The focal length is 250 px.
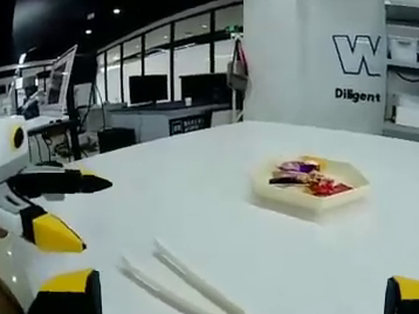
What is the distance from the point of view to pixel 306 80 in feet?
8.30

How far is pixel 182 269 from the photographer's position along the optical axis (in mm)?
231

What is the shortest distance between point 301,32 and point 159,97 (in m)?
1.86

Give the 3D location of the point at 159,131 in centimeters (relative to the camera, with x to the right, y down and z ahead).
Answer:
(-48.7, -25.1, 236.7)

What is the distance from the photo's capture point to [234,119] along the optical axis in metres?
2.82

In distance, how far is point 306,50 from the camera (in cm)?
243.7

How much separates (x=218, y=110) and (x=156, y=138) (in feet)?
2.44

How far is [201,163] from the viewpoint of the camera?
591 mm

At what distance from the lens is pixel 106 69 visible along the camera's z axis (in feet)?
18.71

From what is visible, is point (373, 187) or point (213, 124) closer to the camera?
point (373, 187)

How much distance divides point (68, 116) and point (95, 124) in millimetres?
3542

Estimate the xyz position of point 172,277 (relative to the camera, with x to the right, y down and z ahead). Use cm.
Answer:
(-4.0, 12.0, 22.5)

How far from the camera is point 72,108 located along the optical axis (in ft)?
2.83

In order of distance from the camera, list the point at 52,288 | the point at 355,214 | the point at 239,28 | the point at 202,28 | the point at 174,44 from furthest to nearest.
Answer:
the point at 174,44 > the point at 202,28 > the point at 239,28 > the point at 355,214 > the point at 52,288

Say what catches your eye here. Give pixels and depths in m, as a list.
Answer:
- wrapped snacks (307, 180): 0.369 m

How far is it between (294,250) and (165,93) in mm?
3034

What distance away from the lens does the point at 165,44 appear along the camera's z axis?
4271 millimetres

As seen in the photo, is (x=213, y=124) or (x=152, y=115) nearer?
(x=152, y=115)
